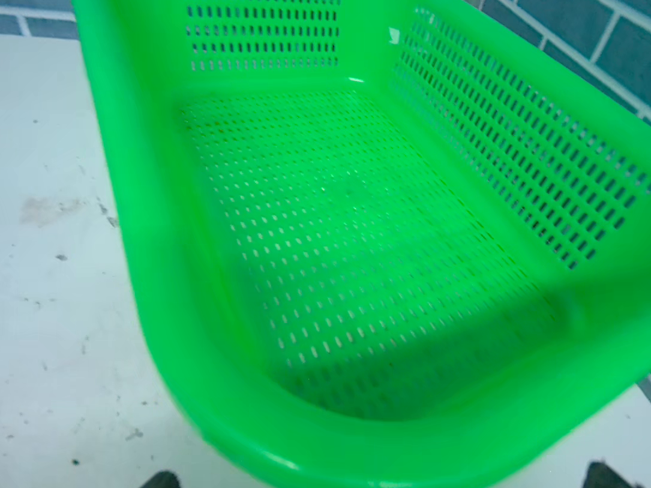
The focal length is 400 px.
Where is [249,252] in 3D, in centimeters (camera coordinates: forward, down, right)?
(24.1, 0.5, -4.2)

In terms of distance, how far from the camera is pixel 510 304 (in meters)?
0.239

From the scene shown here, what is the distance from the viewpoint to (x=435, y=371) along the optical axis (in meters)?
0.202

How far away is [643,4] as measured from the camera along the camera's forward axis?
0.903 ft

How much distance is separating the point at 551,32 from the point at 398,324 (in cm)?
31.5

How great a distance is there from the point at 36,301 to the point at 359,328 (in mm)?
157

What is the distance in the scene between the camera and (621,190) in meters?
0.212

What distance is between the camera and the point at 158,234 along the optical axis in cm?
11.7

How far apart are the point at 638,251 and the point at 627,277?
0.049 ft

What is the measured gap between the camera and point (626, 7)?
0.946 ft

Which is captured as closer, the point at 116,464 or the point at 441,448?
the point at 441,448

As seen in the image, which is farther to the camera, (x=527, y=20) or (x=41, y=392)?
(x=527, y=20)

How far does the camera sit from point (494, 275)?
254 millimetres

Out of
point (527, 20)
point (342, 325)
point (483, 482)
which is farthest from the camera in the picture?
point (527, 20)

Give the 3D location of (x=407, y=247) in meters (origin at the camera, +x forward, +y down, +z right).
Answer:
(0.261, 0.003, 0.056)

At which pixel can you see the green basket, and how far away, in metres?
(348, 477), 0.079 metres

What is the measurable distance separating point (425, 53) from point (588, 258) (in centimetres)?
20.4

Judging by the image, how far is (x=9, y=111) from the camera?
1.020 feet
